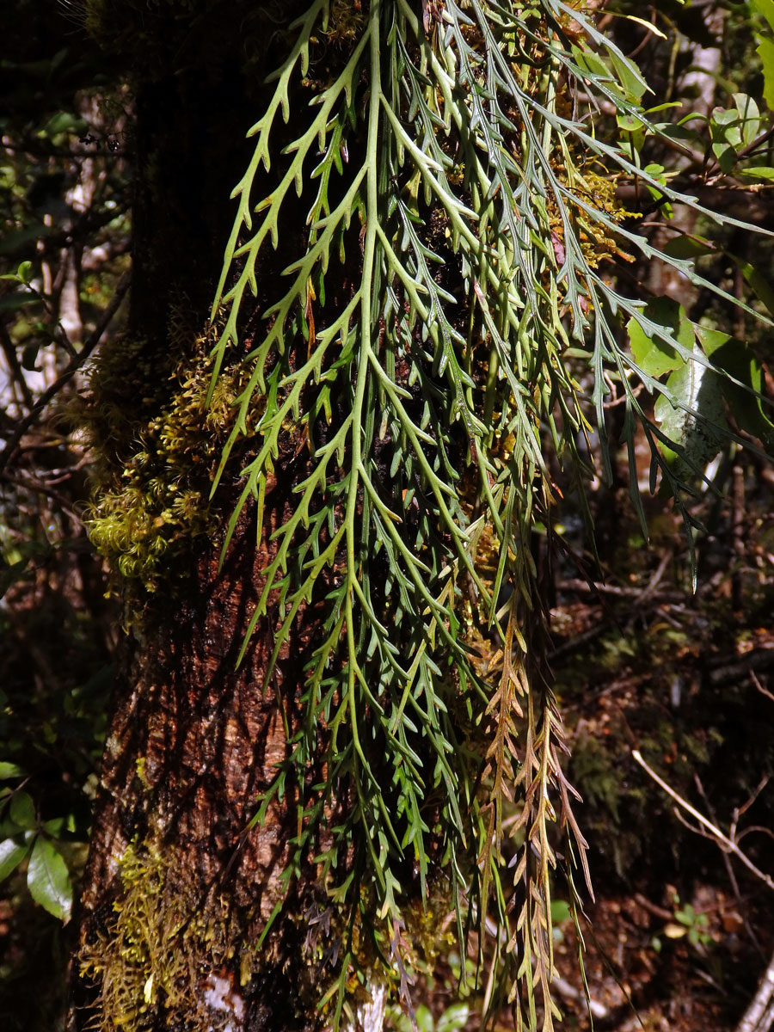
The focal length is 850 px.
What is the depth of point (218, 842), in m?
0.486
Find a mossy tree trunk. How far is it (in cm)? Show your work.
Position in the image: (180, 594)
Edge pixels: (187, 9), (187, 1028)
Size in the image = 1028 - 9 = 1019 px
Physical size ≈ 59.4 cm
Depth = focal length · physical size / size in the image = 850 · 59.4 / 1019 = 49.5 cm
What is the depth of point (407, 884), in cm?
50.9
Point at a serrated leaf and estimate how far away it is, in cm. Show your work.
Position in the image: (696, 421)
Edge pixels: (691, 361), (693, 473)
Size in the image = √((693 - 691)² + (473 - 361)²) = 112 px
Physical size ≈ 6.4 cm
Depth = focal length · physical size / size in the image = 850 · 6.4 / 112 = 48.6 cm
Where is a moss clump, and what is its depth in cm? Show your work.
Position in the image: (155, 454)
Edge pixels: (138, 582), (171, 334)
Size in the image = √((171 - 138)² + (582 - 334)²) = 250 px
Physical size ≈ 14.9 cm
Depth = focal length · physical size / size in the image = 850 · 14.9 / 250 = 50.7 cm
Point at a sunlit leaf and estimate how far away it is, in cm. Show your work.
Position in the image: (50, 879)
Edge pixels: (38, 835), (61, 919)
Size in the image = √((61 - 38)² + (919 - 835)²) = 87 px
Physical size ≈ 6.9 cm
Depth = focal length · physical size / size in the image = 850 · 6.9 / 87 = 67.4 cm
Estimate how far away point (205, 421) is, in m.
0.486
